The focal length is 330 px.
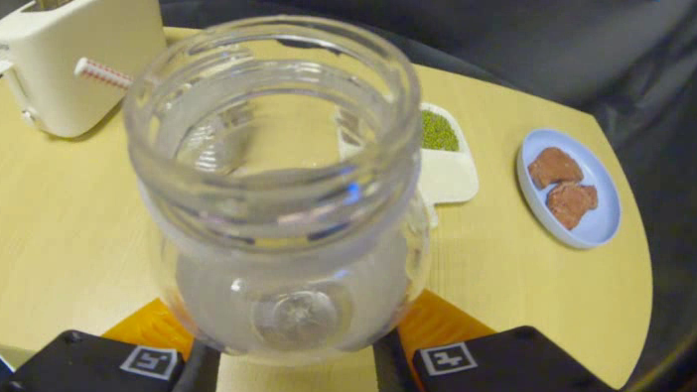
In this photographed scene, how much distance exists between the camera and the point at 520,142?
1.290 ft

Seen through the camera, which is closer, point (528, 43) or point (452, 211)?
point (452, 211)

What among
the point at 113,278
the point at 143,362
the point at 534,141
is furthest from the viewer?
the point at 534,141

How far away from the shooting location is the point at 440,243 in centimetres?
29.4

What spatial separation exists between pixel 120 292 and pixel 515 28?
0.745 meters

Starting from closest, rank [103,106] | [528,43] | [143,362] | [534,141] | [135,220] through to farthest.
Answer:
[143,362], [135,220], [103,106], [534,141], [528,43]

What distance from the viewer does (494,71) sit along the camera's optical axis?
58.6 cm

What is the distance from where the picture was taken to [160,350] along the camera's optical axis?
7.4 cm

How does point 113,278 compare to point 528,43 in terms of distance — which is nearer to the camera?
point 113,278

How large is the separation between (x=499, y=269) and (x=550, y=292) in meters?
0.075

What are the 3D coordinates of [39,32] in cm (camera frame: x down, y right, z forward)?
(-16.3, -28.8, 15.9)

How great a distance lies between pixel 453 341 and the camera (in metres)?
0.092

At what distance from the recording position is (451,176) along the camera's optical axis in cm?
31.8

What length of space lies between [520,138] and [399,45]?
0.336 meters

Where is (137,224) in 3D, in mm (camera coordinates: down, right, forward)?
(38, -190, 254)

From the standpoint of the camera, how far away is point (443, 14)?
19.69 inches

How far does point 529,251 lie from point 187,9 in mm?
799

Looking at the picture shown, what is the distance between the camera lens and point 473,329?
0.321 feet

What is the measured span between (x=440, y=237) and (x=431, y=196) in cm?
4.5

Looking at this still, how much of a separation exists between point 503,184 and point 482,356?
1.021 feet

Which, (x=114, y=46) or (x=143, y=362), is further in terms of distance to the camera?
(x=114, y=46)

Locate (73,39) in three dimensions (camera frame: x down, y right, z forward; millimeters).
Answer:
(-173, -278, 204)

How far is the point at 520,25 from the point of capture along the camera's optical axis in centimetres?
48.1
